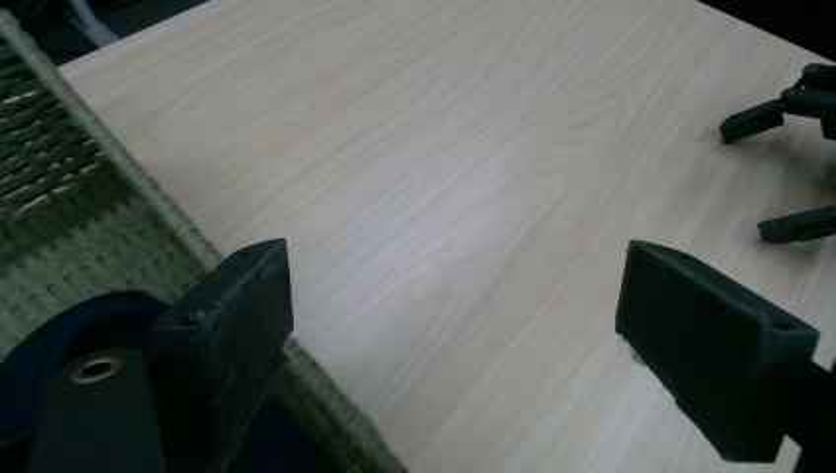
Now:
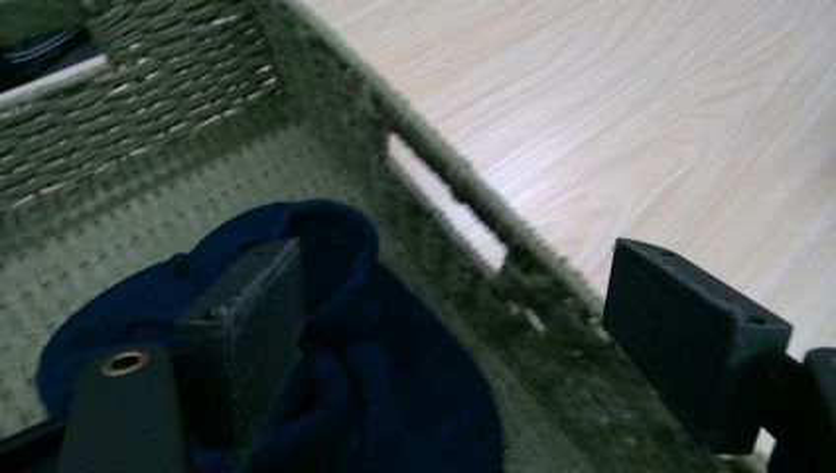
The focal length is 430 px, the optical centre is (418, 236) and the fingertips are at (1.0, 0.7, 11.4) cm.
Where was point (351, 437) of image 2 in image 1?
out of view
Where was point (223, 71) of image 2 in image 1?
[36, 150]
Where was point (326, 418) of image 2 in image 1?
out of view
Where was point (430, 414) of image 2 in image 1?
out of view
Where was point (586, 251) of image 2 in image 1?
[453, 304]
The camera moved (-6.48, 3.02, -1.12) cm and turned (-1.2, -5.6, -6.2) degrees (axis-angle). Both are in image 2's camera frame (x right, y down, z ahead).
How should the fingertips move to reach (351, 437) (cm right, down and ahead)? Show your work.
Same point in image 1: out of view, so can't triangulate
Depth ≈ 16.5 cm
Right of the camera = (x − centre x) × depth / focal length = (351 − 418) × 16.5 / 430 = -2.6 cm
Down from the camera = (y − centre y) × depth / focal length = (437 − 236) × 16.5 / 430 = 7.7 cm
From the fingertips = (right, down, depth) − fingertips = (-2.6, 7.7, 16.5) − (1.0, 0.7, 11.4) = (-3.6, 7.0, 5.1) cm
Would closing now pinch that exact spot? no
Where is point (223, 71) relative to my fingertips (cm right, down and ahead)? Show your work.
Same point in image 1: (36, 150)
Lens distortion: small
Corrected for the turn = (36, 150) rotated by (1.2, 5.6, 6.2) degrees = (114, 112)
Disparity in x = 114 − 223 = -109 px
Pixels from centre = 114 − 418 = -304 px
Depth = (focal length × move right − pixels from centre × move ahead) / disparity = (430 × (-6.48) − (-304) × (-1.12)) / (-109) = (-2786.4 − 340.48) / (-109) = -3126.88 / (-109) = 28.7 cm
Right of the camera = (x − centre x) × depth / focal length = (223 − 418) × 28.7 / 430 = -13.0 cm
Down from the camera = (y − centre y) × depth / focal length = (71 − 236) × 28.7 / 430 = -11.0 cm
From the fingertips = (right, down, depth) − fingertips = (-13.0, -11.0, 28.7) − (1.0, 0.7, 11.4) = (-14.0, -11.7, 17.3) cm
Would closing now pinch that exact spot? no
